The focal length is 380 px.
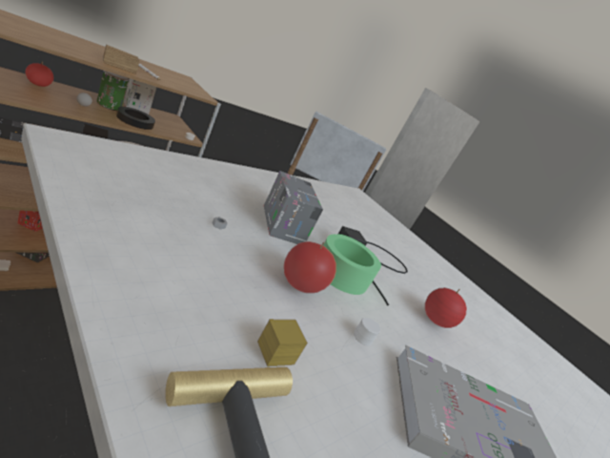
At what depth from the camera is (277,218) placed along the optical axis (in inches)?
24.86

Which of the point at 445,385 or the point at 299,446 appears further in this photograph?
the point at 445,385

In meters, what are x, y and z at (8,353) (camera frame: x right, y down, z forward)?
(-0.854, 0.358, 1.129)

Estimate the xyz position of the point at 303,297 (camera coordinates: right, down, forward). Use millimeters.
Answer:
(-2, 96, 535)

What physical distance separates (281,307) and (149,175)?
0.333m

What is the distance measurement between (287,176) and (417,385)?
1.378 feet

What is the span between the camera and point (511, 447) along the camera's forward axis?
417 millimetres

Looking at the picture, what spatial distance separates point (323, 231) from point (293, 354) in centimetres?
38.8

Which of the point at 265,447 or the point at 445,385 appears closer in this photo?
the point at 265,447

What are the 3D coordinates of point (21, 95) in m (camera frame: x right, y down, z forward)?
(-0.769, -0.361, 1.062)

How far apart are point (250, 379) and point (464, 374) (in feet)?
1.041

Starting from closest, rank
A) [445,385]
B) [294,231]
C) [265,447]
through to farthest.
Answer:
[265,447] < [445,385] < [294,231]

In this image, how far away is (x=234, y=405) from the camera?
0.316 metres

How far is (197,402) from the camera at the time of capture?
0.317m

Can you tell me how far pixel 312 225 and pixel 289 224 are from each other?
40 mm

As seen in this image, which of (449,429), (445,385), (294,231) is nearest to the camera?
(449,429)

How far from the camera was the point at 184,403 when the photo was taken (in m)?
0.310

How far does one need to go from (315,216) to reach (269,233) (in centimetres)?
8.5

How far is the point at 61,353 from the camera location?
1.196m

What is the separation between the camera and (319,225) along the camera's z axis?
2.567 ft

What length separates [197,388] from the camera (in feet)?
1.029

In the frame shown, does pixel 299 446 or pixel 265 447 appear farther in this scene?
pixel 299 446

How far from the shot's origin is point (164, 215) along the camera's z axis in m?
0.557
